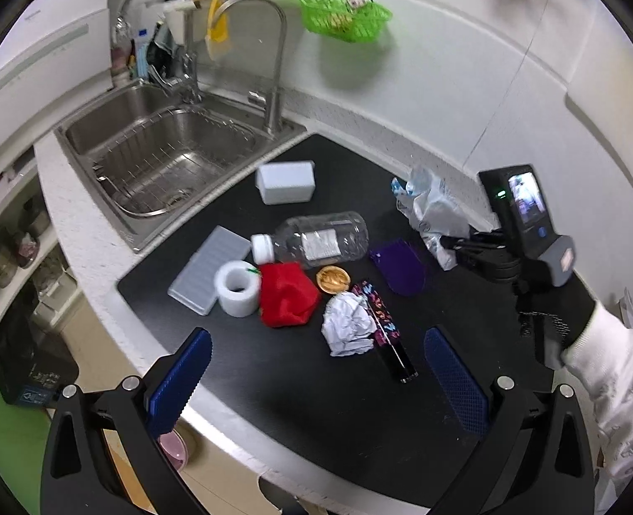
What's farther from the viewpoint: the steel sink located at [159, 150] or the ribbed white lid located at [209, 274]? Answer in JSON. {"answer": "steel sink"}
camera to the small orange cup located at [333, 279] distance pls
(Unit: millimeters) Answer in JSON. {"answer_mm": 294}
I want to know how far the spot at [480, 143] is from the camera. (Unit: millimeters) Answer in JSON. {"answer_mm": 353}
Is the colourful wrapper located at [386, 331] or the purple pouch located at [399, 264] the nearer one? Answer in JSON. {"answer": "colourful wrapper"}
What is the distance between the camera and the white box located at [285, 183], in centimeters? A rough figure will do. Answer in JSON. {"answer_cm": 32}
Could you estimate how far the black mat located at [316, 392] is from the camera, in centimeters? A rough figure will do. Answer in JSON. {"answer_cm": 23}
